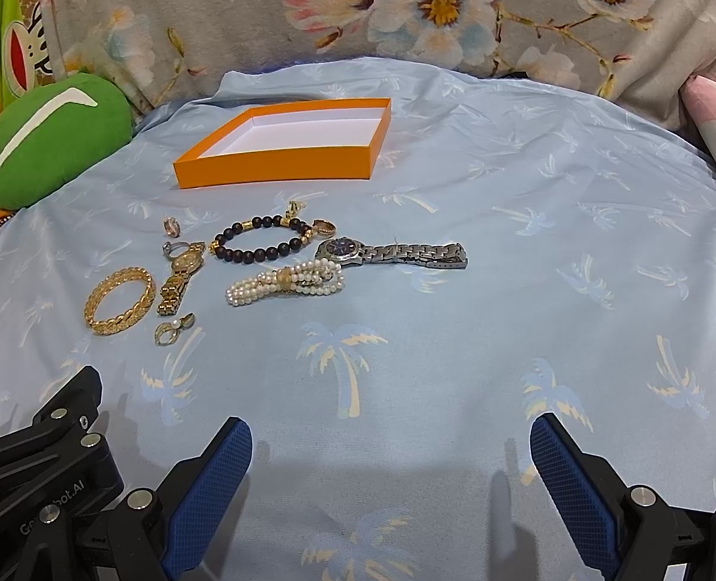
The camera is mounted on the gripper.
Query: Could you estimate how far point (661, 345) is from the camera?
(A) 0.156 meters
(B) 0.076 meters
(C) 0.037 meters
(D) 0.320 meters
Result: A
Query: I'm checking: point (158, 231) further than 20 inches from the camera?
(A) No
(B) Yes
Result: A
